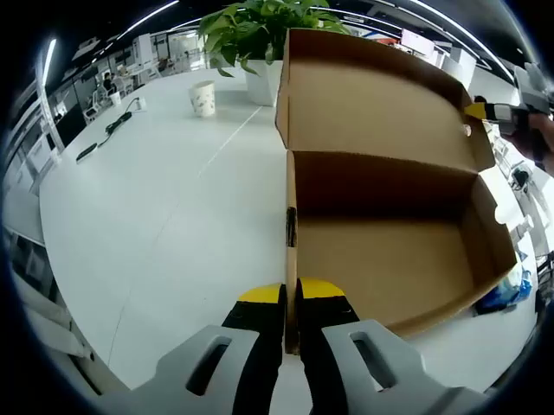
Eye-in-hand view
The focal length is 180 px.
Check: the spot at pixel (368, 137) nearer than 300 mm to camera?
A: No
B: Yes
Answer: B
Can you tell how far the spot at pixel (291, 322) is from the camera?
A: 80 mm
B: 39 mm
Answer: A
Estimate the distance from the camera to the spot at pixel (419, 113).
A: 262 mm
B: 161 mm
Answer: B
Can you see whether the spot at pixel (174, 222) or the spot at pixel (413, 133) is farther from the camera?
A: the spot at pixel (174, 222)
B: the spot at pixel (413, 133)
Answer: A
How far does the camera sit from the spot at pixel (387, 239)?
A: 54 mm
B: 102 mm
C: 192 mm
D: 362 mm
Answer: C
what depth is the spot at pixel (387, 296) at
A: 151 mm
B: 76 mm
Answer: A
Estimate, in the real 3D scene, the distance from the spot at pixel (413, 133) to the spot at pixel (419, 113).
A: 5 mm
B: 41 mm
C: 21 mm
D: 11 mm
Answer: B
